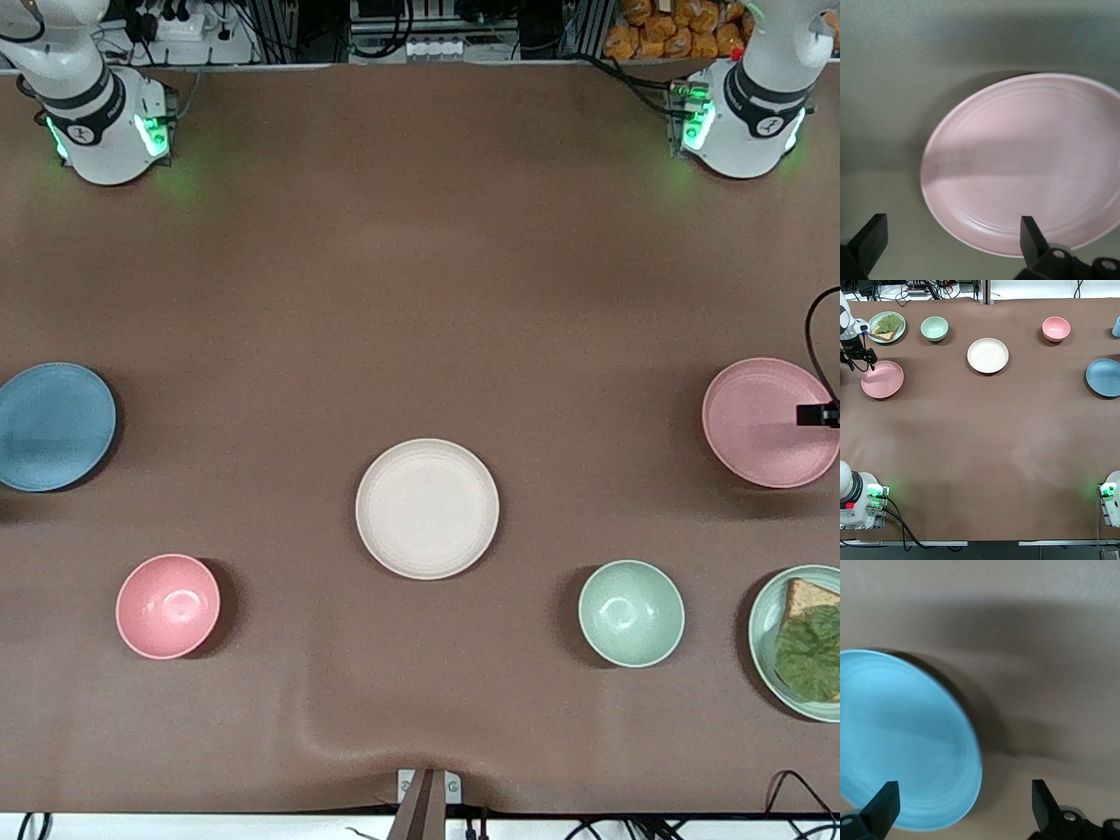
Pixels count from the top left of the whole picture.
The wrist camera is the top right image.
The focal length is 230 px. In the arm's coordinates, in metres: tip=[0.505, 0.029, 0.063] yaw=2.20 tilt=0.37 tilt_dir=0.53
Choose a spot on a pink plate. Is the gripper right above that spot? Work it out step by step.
Pink plate: at (1036, 164)
Going straight down, the gripper lands at: (960, 175)
Error right in the picture ≈ 0.074 m
Error up in the picture ≈ 0.013 m
Picture right, in the arm's axes = (cos(yaw), sin(yaw)) = (cos(2.20), sin(2.20)) = (-0.589, 0.808)
Picture up, in the arm's axes = (-sin(yaw), cos(yaw)) = (-0.808, -0.589)
Move = error right × picture right + error up × picture up = 0.074 × (-0.589, 0.808) + 0.013 × (-0.808, -0.589) = (-0.054, 0.052) m
New position = tip + move = (0.505, 0.029) + (-0.054, 0.052) = (0.451, 0.081) m
Length of the move = √((-0.054)² + 0.052²) = 0.075 m
Lined up (within 0.02 m)? 0.075 ≥ 0.02, so no
